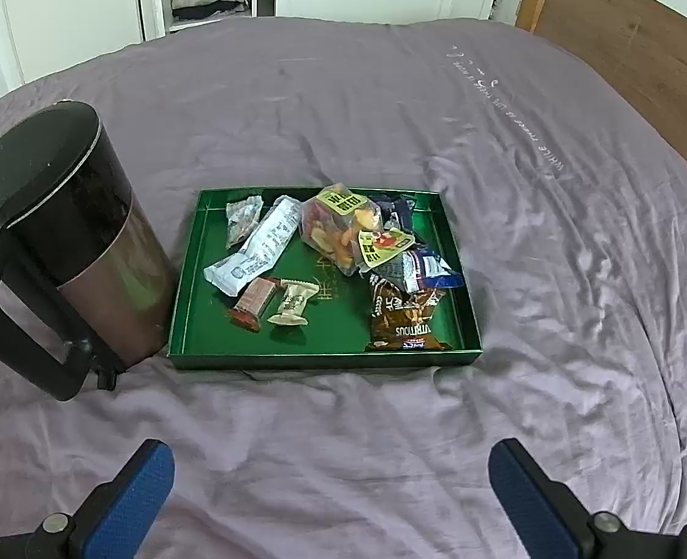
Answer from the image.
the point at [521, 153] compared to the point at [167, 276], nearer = The point at [167, 276]
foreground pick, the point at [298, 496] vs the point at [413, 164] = The point at [298, 496]
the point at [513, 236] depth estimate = 45 cm
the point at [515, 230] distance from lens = 46 cm
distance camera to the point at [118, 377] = 31 cm
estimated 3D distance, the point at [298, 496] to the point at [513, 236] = 39 cm
